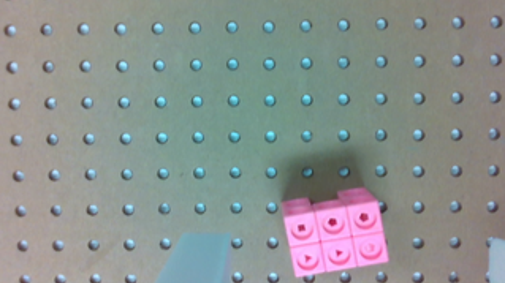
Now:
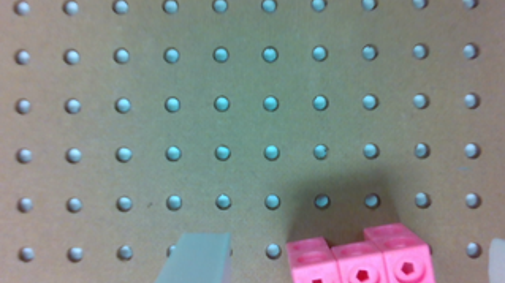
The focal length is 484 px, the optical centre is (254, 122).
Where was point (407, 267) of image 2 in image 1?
[363, 216]
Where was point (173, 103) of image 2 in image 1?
[197, 100]
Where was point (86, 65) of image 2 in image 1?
[133, 72]
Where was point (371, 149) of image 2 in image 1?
[343, 134]
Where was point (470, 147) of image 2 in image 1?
[417, 132]
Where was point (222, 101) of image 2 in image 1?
[233, 99]
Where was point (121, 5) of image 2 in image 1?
[157, 27]
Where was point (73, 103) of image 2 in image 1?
[124, 100]
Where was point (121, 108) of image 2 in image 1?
[159, 104]
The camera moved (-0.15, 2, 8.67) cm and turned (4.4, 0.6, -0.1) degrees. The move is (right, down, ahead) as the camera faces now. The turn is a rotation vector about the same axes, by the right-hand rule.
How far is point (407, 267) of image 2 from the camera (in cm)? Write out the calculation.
In image 1: (363, 216)
Lens distortion: small
With the camera's turn undone = (363, 216) rotated by (-4.4, -0.6, 0.1) degrees = (359, 255)
Shift in x = 359 - 407 = -48 px
Pixels from centre = 359 - 254 = 105 px
Depth = (focal length × move right - pixels from centre × move ahead) / shift = (484 × (-0.15) - 105 × 8.67) / (-48) = (-72.6 - 910.35) / (-48) = -982.95 / (-48) = 20.5 cm
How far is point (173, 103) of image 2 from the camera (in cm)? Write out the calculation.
In image 1: (197, 100)
Lens distortion: small
With the camera's turn undone = (197, 100) rotated by (-4.4, -0.6, 0.1) degrees = (192, 137)
Shift in y = 137 - 103 = 34 px
Pixels from centre = 137 - 122 = 15 px
Depth = (focal length × move down - pixels from centre × move ahead) / shift = (484 × 2 - 15 × 8.67) / 34 = (968 - 130.05) / 34 = 837.95 / 34 = 24.6 cm
